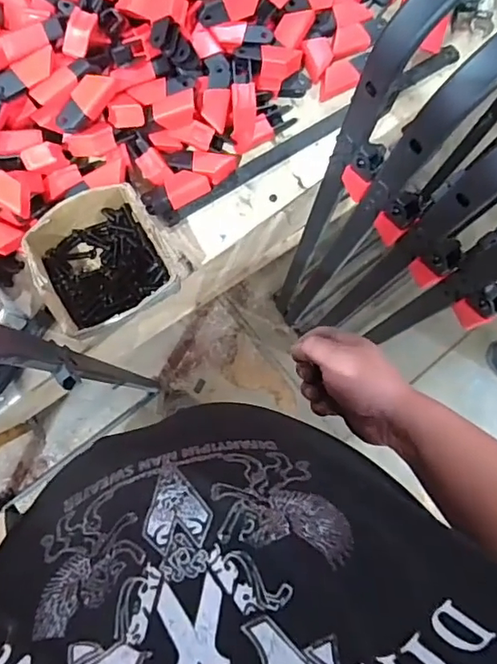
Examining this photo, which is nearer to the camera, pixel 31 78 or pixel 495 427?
pixel 31 78

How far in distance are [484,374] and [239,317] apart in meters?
0.686

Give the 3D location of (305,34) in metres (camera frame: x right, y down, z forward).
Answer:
(0.075, -0.407, 0.689)

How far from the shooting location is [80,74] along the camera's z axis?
58.1 cm

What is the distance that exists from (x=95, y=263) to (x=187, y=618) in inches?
18.43

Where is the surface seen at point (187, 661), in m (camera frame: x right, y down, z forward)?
(-0.030, 0.148, 0.258)

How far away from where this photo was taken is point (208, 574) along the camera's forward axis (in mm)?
288

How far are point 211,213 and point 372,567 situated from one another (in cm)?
49.4

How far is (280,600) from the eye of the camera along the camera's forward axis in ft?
0.883

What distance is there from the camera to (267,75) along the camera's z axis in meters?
0.665

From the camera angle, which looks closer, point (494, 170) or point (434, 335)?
point (494, 170)

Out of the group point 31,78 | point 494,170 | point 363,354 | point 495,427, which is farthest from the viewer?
point 495,427

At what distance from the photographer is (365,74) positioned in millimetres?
480

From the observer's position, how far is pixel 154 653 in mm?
262

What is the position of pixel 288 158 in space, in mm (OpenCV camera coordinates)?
(52, -238, 704)

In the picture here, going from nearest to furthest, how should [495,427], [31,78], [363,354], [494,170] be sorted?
[494,170], [363,354], [31,78], [495,427]

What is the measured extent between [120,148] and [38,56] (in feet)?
0.464

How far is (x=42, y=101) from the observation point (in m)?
0.582

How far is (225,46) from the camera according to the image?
0.651m

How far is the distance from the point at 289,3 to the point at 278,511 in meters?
0.637

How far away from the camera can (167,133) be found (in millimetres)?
642

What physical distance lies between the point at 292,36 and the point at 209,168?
0.731 ft

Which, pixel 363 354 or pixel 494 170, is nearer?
pixel 494 170
